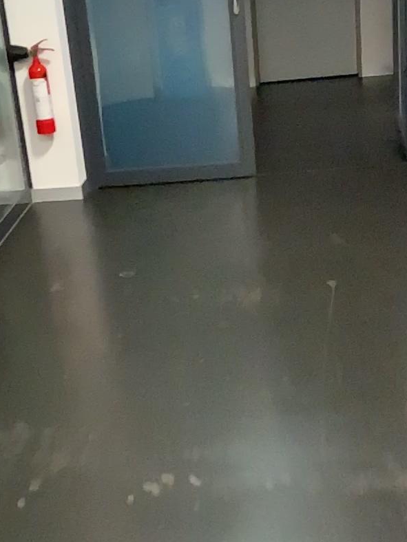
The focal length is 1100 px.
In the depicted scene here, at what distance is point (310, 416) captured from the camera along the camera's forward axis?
356cm

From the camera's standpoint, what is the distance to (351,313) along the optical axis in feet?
14.3

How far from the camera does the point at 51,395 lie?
391cm

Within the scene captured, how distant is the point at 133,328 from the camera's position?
4428mm

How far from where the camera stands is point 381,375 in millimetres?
3792

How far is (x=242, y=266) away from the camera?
500 cm
